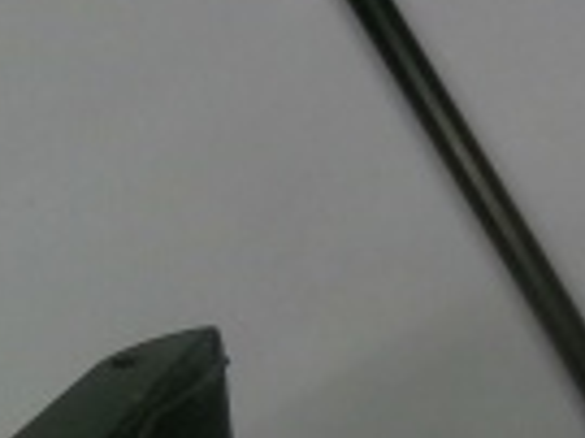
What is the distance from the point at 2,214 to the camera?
155 millimetres

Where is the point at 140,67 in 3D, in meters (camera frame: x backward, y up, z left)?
(-0.154, 0.022, 0.022)

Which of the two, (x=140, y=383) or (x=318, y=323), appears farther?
(x=318, y=323)

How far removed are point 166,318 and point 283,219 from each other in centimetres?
2.3

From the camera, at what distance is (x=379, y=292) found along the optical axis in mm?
142

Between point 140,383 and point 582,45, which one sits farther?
point 582,45

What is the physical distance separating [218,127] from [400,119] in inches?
1.08

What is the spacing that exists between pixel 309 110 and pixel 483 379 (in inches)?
1.91

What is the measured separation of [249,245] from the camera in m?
0.147

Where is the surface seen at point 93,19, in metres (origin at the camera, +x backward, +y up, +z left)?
(-0.156, 0.030, 0.029)

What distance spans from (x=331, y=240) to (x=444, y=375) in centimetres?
2.6

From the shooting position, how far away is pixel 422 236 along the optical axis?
14.2cm

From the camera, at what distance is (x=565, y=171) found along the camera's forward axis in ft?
0.458

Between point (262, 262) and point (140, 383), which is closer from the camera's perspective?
point (140, 383)

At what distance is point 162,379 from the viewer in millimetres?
90

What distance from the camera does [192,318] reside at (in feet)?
0.483

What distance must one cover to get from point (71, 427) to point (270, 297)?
0.066m

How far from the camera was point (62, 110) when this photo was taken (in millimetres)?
155

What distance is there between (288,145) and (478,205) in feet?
0.099

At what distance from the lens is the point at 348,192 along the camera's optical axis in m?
0.145

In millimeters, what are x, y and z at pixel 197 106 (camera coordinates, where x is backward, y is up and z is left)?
(-151, 17, 13)
